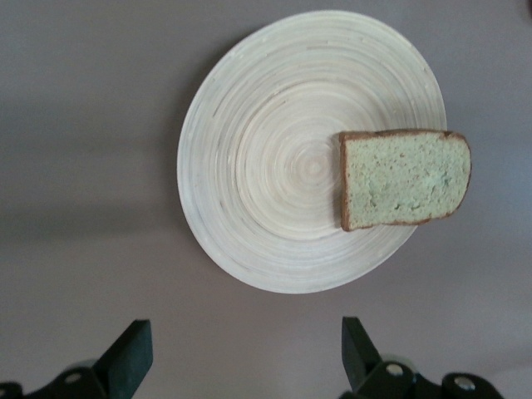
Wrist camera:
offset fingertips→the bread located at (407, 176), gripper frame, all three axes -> right by 16.6 cm, up by 7.4 cm, forward by 20.4 cm
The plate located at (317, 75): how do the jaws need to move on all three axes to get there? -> right by 5.8 cm, up by 17.6 cm, forward by 17.3 cm
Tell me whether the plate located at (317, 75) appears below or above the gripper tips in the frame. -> above
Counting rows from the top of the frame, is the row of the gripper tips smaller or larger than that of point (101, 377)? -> smaller
